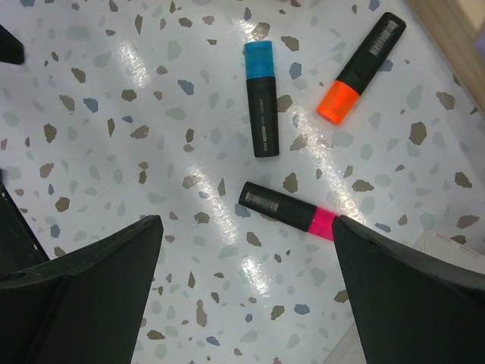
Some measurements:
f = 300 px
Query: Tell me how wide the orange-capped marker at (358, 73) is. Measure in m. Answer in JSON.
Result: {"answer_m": 0.026}
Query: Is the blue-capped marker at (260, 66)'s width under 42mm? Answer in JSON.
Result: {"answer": true}
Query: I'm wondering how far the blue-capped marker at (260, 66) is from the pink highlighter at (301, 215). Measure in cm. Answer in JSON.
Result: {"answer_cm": 14.3}
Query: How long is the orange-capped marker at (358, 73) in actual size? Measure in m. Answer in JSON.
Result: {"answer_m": 0.106}
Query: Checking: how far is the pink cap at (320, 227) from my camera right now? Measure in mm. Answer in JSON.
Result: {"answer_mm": 282}
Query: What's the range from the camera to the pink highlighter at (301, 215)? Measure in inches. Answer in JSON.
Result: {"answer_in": 11.1}
